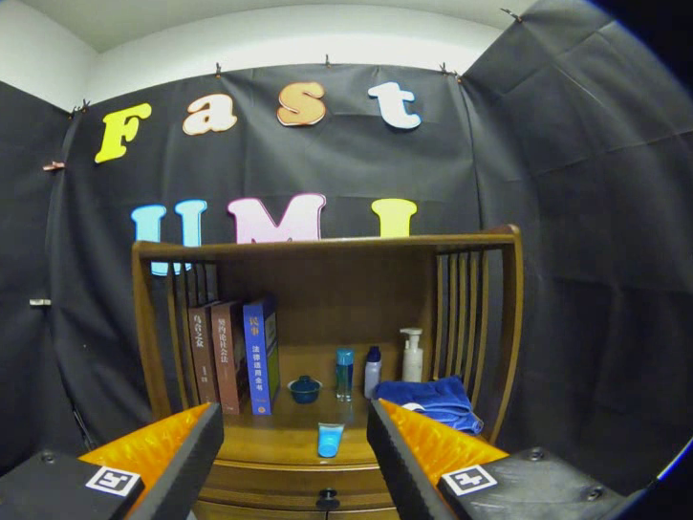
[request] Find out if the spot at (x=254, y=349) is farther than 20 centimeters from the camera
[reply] yes
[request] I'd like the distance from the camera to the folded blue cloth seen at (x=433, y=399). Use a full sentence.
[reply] The folded blue cloth seen at (x=433, y=399) has a depth from the camera of 49.3 centimeters.
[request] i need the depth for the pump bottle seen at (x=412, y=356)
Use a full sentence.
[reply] The pump bottle seen at (x=412, y=356) lies at roughly 64.1 centimeters from the camera.
